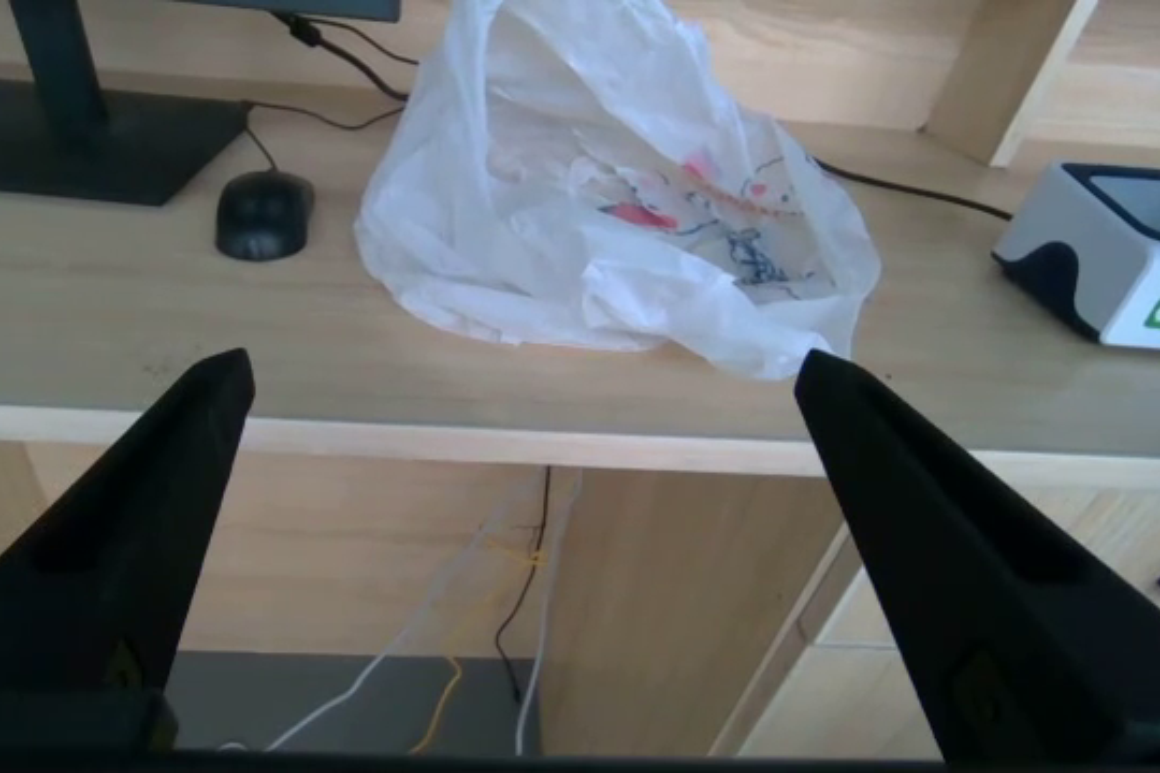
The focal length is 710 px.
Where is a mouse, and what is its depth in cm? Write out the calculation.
Pixel: (265, 209)
Edge pixels: (217, 207), (308, 224)
Size in pixels = √((308 − 217)² + (224 − 207)²) = 93 px
Physical size ≈ 5.0 cm
Depth = focal length × physical size ÷ size in pixels = 710 × 5.0 ÷ 93 = 38.2 cm
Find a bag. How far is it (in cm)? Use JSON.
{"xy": [617, 183], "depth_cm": 50.4}
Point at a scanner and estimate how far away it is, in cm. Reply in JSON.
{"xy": [1092, 245], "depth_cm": 39.0}
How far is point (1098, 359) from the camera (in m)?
0.372
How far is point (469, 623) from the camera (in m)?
1.112
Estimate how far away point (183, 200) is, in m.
0.443
